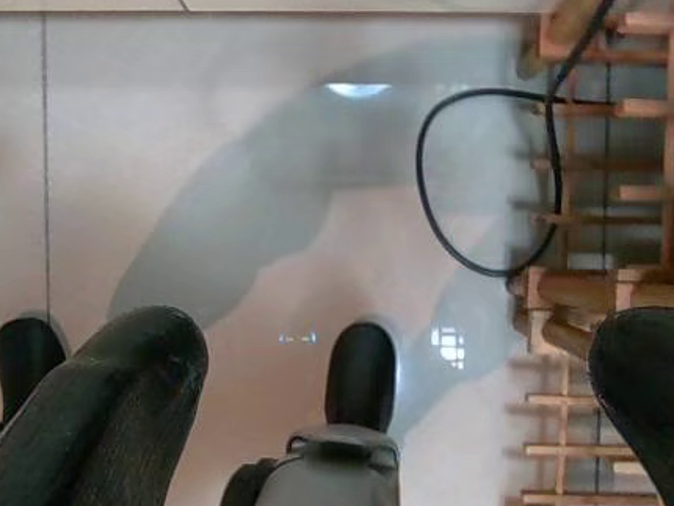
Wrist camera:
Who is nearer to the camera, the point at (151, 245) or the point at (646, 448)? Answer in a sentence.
Looking at the point at (151, 245) and the point at (646, 448), what sits nearer the lens is the point at (646, 448).
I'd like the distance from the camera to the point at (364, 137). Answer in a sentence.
The scene depth at the point at (364, 137) is 65 cm.
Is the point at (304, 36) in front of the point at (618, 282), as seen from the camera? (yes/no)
no
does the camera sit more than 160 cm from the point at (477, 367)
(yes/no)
no
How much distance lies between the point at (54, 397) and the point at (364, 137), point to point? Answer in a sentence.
The straight-line distance between the point at (54, 397) and the point at (364, 137) is 60 cm.
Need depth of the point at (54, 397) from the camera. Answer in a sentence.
The scene depth at the point at (54, 397) is 7 cm.
